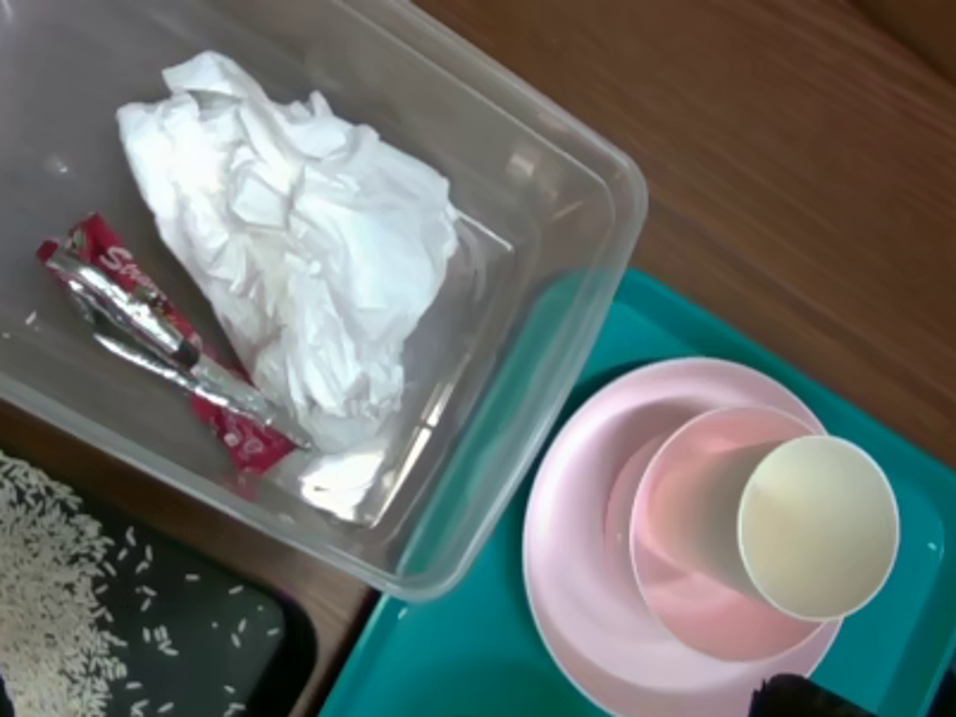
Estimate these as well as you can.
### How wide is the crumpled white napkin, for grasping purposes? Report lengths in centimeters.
The crumpled white napkin: about 11.1 cm.

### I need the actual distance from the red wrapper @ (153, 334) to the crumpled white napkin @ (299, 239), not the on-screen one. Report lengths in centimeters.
Roughly 7.1 cm in a straight line.

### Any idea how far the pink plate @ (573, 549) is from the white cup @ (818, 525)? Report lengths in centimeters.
It's about 10.8 cm.

